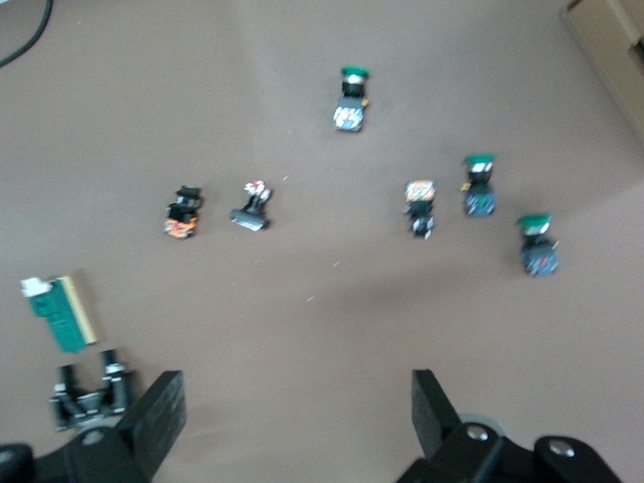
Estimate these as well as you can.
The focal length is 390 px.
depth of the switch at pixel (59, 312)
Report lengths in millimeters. 615
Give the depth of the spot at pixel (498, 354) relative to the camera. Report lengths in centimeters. 56.6
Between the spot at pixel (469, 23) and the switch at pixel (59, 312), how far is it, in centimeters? 73.1
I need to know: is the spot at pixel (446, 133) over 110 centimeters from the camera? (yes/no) no
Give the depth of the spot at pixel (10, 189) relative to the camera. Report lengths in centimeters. 62.2
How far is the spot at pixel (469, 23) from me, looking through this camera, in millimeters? 490
